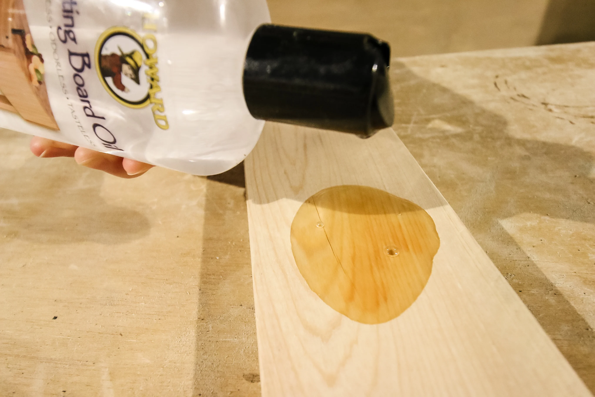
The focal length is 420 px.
How far away from the viewer does the black bottle cap at (319, 79) sit?
1. 10.3 cm 2. 88.0 cm 3. 43.1 cm 4. 21.1 cm
-> 1
How far away from the viewer does point (346, 336) sit?
1. 12.2 cm 2. 7.7 cm 3. 30.6 cm 4. 19.3 cm
-> 1
How far away from the viewer does point (116, 322) sit?
1. 26.1 cm 2. 14.6 cm
-> 2
How far away from the viewer does point (406, 240) sit?
1. 21.9 cm 2. 9.7 cm 3. 14.6 cm 4. 6.5 cm
-> 3
How far away from the viewer does point (339, 239) sit?
1. 14.8 cm 2. 26.7 cm
-> 1
Distance from point (116, 322) to the black bottle cap at (319, 79)?
1. 21.9 cm 2. 43.8 cm 3. 87.6 cm 4. 11.0 cm
-> 4
Let me check the distance from point (406, 240) to point (339, 239).
1. 2.3 cm 2. 3.7 cm
-> 1
